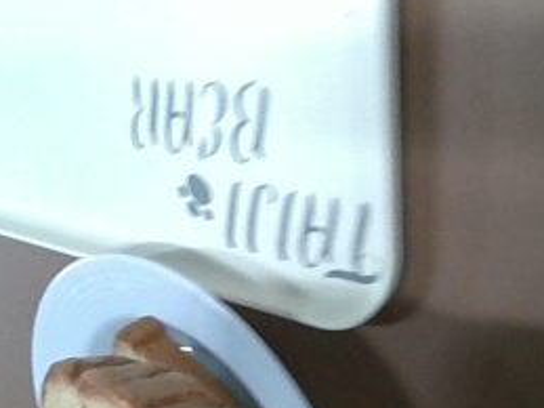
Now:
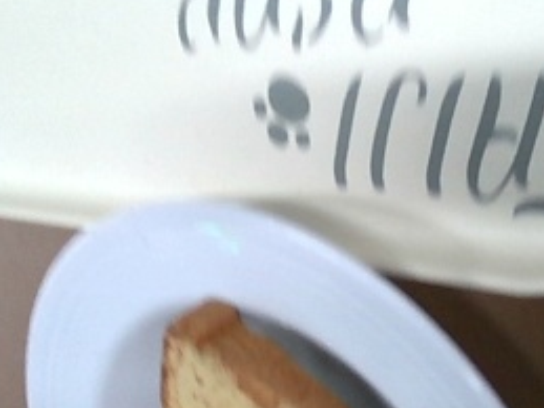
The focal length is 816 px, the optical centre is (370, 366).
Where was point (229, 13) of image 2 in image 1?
[162, 131]
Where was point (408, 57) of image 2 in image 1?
[265, 176]
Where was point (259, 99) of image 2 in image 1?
[182, 187]
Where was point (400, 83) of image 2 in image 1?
[261, 189]
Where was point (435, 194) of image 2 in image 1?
[283, 259]
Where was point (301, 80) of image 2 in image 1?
[206, 179]
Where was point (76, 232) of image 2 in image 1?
[70, 253]
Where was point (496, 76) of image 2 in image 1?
[313, 195]
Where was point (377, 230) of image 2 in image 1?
[252, 277]
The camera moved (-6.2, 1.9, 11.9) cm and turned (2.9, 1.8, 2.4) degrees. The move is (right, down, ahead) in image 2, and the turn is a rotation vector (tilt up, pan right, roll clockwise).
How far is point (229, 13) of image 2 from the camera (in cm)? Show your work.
In image 1: (162, 131)
Lens distortion: small
With the camera's turn undone = (162, 131) rotated by (-2.9, -1.8, -2.4) degrees = (129, 183)
Shift in y = 183 - 13 = 170 px
Pixels from centre = 183 - 366 = -183 px
Depth = (focal length * move down - pixels from centre * move ahead) / shift = (816 * 1.9 - (-183) * 11.9) / 170 = (1550.4 - (-2177.7)) / 170 = 3728.1 / 170 = 21.9 cm
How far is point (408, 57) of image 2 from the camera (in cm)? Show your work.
In image 1: (265, 176)
Lens distortion: small
With the camera's turn undone = (265, 176) rotated by (-2.9, -1.8, -2.4) degrees = (233, 223)
Shift in x = 233 - 408 = -175 px
Pixels from centre = 233 - 370 = -137 px
Depth = (focal length * move right - pixels from centre * move ahead) / shift = (816 * (-6.2) - (-137) * 11.9) / (-175) = (-5059.2 - (-1630.3)) / (-175) = -3428.9 / (-175) = 19.6 cm
